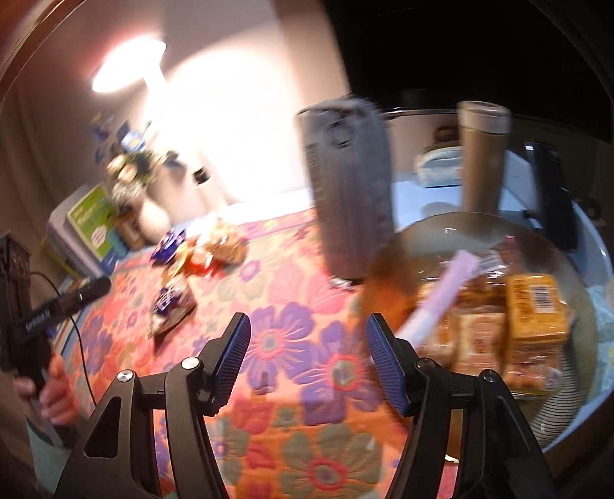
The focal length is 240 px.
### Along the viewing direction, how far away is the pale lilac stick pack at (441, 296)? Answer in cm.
17.6

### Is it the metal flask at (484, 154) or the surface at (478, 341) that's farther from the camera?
metal flask at (484, 154)

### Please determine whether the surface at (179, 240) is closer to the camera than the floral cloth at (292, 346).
No.

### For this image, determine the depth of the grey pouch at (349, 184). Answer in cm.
21.2

